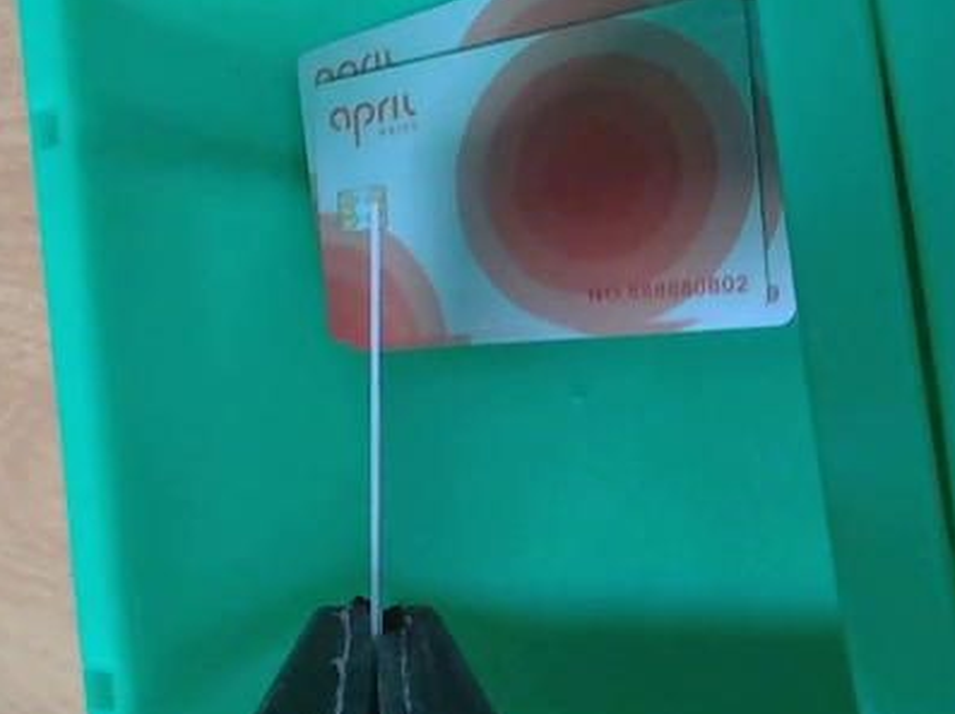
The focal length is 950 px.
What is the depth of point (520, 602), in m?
0.19
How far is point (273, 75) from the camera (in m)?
0.20
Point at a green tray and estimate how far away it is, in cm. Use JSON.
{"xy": [725, 669], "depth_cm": 17.4}
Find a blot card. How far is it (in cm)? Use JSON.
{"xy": [564, 171], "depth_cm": 17.0}
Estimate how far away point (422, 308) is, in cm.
18.6
